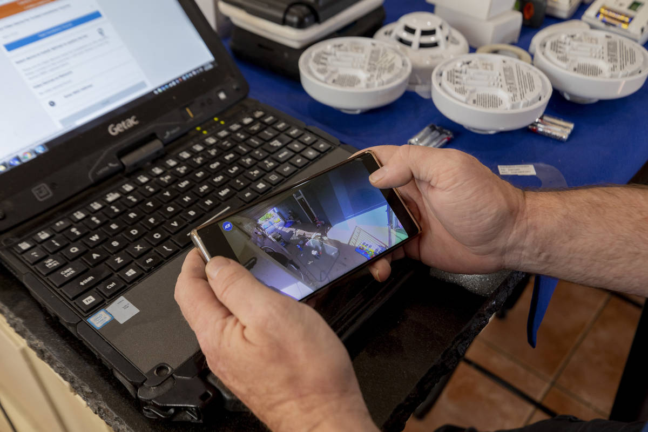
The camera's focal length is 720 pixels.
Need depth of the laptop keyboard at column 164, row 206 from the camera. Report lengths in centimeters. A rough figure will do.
The laptop keyboard at column 164, row 206 sits about 54cm away.
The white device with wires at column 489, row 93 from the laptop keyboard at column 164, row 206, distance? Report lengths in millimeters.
Roughly 301mm.
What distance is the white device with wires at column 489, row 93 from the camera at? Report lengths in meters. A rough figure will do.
About 0.63m.
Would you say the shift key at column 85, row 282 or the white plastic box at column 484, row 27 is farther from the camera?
The white plastic box is further away.
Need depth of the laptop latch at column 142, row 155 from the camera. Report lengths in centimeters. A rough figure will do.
Maybe 58cm.
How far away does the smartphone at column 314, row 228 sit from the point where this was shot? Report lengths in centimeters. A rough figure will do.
The depth is 48cm.
